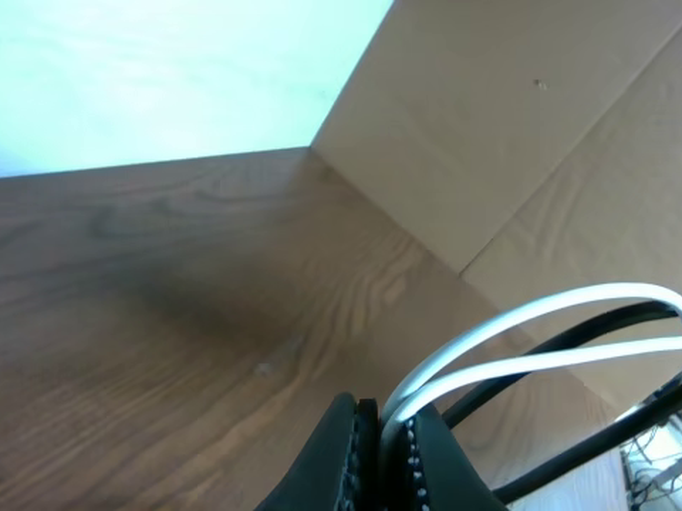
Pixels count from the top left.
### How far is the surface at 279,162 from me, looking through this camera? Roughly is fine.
Depth: 85 cm.

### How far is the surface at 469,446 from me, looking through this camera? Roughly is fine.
Depth: 54 cm.

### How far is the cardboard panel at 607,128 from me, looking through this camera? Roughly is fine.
Depth: 73 cm.

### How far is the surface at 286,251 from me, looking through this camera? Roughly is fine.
Depth: 64 cm.

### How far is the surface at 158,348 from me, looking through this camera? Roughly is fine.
Depth: 42 cm.

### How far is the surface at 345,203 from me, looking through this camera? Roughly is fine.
Depth: 87 cm.

